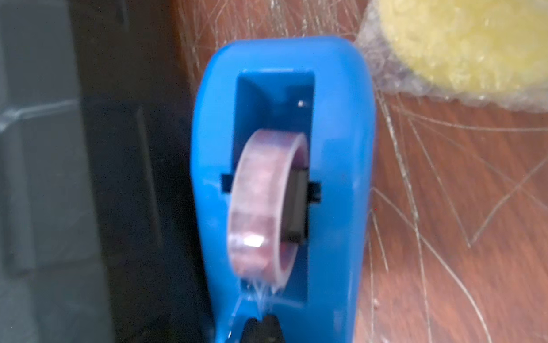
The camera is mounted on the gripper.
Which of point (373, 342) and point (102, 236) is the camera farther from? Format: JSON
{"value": "point (373, 342)"}

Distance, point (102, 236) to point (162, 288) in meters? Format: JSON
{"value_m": 0.023}

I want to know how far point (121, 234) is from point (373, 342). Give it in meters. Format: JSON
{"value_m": 0.103}

